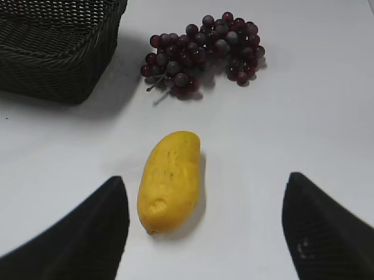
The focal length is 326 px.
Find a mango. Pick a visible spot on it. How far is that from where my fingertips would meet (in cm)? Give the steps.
Where the fingertips would meet: pixel (208, 202), depth ≈ 12.1 cm
Mango: pixel (168, 180), depth ≈ 32.5 cm
Ahead = object depth - fingertip depth = 32.5 - 12.1 = 20.4 cm
Right of the fingertips ≈ -4.1 cm
Down from the fingertips ≈ 2.1 cm
Straight-line distance = sqrt(ahead^2 + right^2 + down^2) = sqrt(20.4^2 + (-4.1)^2 + 2.1^2) = 20.9 cm
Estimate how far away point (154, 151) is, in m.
0.360
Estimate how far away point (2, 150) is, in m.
0.396
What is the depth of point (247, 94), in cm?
47.6
